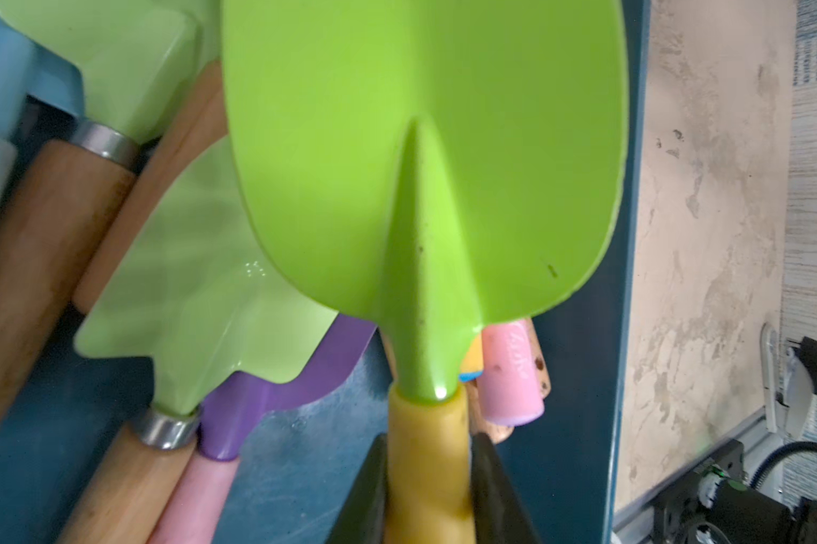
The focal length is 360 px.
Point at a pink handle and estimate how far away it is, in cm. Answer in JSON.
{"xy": [187, 523], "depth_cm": 12.1}
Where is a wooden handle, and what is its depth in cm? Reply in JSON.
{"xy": [73, 188], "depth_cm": 9.7}
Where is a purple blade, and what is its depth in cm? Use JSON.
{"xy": [244, 398], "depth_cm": 13.5}
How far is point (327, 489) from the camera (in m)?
0.162
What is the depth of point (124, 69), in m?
0.106
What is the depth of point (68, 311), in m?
0.113
